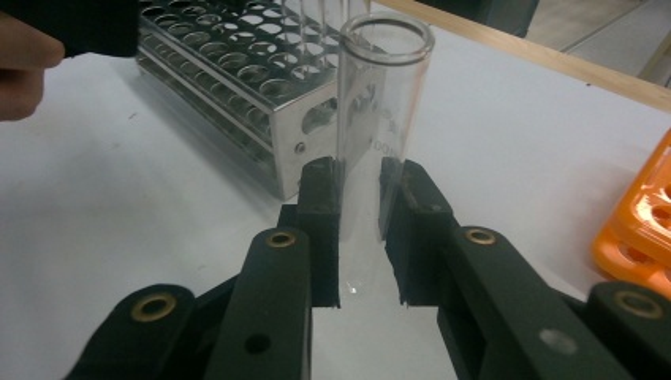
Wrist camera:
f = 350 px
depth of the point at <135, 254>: 21.0 centimetres.
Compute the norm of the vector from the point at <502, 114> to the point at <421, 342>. 22.7 centimetres.
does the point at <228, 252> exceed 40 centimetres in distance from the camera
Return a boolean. False
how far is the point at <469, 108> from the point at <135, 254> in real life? 29.3 centimetres.
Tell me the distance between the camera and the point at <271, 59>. 22.6 centimetres.
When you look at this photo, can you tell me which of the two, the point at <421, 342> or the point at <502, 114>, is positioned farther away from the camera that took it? The point at <502, 114>.
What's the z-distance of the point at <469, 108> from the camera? 31.8 centimetres.
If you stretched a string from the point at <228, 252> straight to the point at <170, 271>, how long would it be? 3.4 centimetres.
